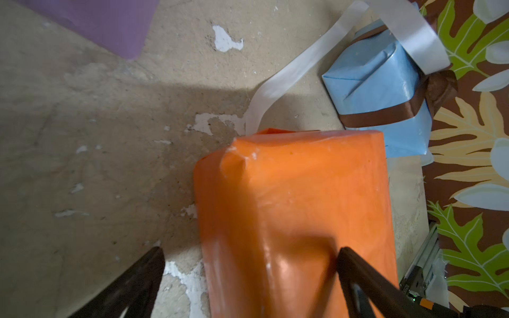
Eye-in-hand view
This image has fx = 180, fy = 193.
**Question:** depth of the loose white ribbon @ (x=297, y=66)
Answer in a sentence.
**Answer:** The picture puts the loose white ribbon @ (x=297, y=66) at a depth of 8.2 in.

**Question:** how do i move the hand so it points straight at the loose white ribbon @ (x=297, y=66), left/right and up/down
Answer in a sentence.
**Answer:** Along its own axes, the gripper should go toward the loose white ribbon @ (x=297, y=66) by 2.0 in to the right and 3.2 in up.

